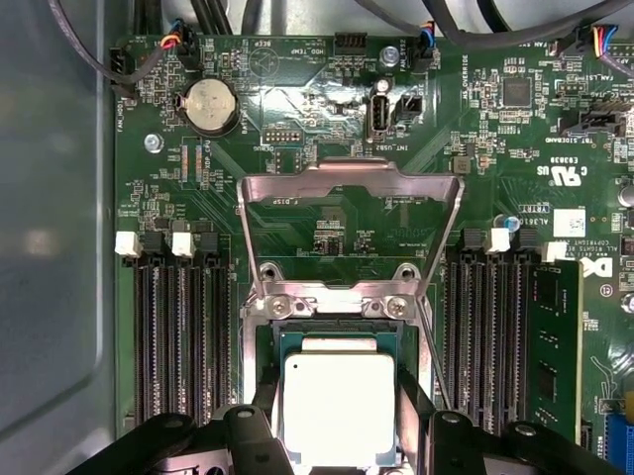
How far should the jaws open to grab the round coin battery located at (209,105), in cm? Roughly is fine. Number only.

2

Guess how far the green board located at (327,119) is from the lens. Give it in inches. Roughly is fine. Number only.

6

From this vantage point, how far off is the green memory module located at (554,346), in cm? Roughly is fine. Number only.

14

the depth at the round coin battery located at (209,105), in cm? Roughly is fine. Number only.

15

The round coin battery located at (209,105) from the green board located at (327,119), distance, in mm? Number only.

47

